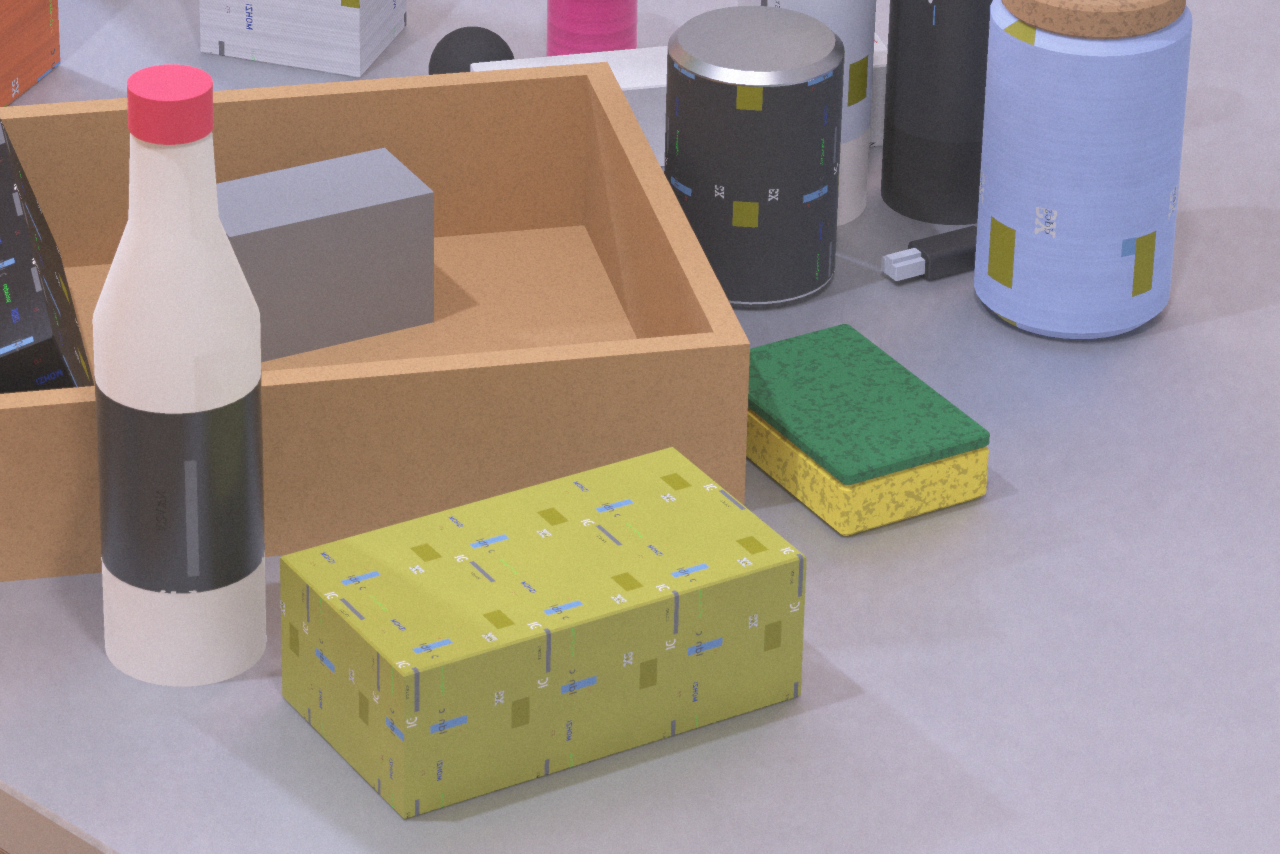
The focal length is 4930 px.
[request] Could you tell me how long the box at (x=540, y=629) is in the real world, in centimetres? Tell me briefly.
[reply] Somewhere around 20 centimetres.
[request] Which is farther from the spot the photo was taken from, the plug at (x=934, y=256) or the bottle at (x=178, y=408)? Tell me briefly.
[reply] The plug, by depth.
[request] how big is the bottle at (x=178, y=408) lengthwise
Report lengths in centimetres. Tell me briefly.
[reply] Best guess, 24 centimetres.
